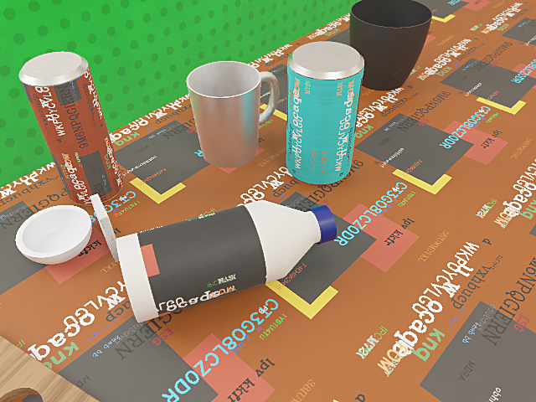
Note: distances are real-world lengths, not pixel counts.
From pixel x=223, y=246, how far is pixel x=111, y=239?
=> 0.106 m
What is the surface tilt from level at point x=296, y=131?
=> 90 degrees
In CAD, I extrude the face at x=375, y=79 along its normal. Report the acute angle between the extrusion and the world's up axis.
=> 73 degrees
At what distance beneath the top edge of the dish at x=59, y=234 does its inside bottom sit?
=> 0.017 m
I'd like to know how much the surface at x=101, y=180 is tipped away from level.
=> 90 degrees
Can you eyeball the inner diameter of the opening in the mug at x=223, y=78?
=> 0.068 m
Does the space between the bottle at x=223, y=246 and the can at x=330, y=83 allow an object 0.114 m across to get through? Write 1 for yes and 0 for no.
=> 0
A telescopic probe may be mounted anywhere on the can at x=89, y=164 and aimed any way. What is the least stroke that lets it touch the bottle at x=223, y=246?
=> 0.093 m
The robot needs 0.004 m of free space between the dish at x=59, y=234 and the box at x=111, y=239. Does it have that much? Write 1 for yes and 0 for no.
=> 1
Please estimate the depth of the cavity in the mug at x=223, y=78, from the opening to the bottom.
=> 0.079 m
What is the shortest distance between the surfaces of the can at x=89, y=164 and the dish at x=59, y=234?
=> 0.017 m
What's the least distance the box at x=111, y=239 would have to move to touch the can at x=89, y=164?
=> 0.044 m
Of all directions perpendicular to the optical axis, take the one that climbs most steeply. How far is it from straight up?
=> 43 degrees
